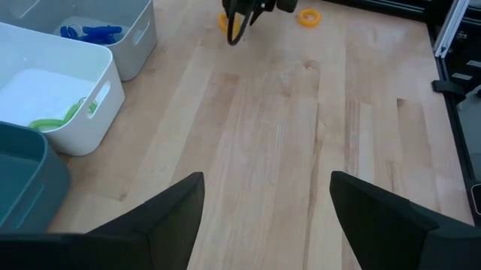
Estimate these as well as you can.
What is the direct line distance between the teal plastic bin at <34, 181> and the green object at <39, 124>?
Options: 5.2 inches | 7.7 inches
5.2 inches

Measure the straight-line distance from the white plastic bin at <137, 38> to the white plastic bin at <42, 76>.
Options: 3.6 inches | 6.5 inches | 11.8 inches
6.5 inches

